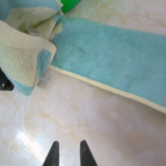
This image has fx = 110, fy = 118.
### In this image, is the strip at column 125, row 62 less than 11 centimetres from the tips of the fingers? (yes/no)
No.

